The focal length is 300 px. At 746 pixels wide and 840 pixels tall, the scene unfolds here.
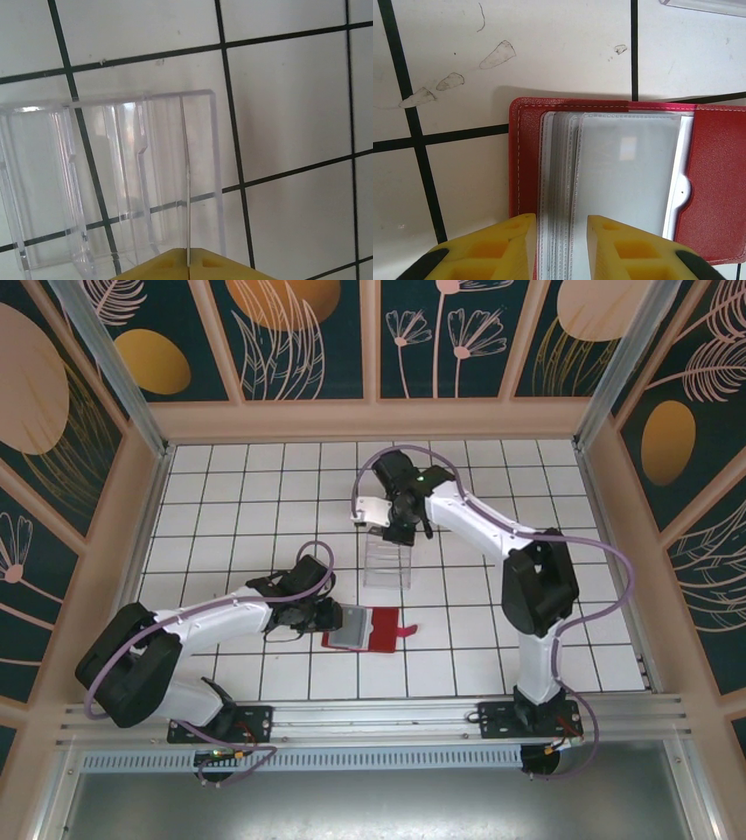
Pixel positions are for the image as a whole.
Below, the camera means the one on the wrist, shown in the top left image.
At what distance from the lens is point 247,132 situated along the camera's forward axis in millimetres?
212

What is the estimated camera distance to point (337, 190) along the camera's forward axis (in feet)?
0.79

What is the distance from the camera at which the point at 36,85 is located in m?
0.17

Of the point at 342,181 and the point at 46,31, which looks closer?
the point at 46,31

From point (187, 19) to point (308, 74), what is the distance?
98 mm

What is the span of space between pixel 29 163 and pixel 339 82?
22.6cm

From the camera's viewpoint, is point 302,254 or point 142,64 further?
point 302,254

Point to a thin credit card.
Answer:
[188,189]

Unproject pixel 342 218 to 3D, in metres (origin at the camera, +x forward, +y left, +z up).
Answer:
(0.247, -0.133, -0.067)

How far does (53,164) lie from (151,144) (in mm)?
62

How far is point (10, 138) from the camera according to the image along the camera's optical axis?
172 millimetres

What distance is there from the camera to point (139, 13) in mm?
182

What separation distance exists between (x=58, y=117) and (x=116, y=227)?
0.08m

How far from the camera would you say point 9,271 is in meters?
0.18

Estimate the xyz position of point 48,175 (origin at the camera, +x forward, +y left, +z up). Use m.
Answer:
(0.179, 0.086, -0.022)

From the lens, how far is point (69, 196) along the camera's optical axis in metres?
0.18

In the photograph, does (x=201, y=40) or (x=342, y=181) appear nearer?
(x=201, y=40)

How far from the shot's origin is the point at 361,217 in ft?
0.83
